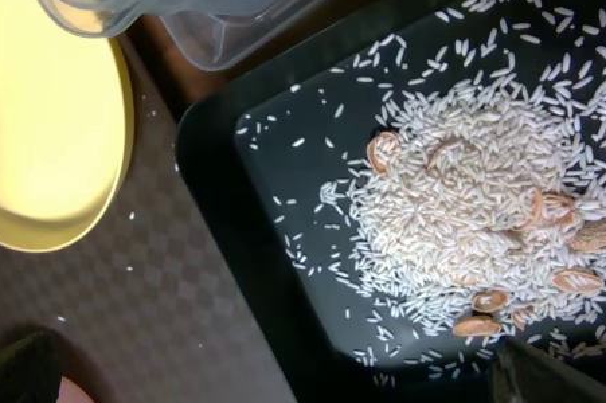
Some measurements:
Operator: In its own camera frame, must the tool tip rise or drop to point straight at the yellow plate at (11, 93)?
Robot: up
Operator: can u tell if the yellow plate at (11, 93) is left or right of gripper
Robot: left
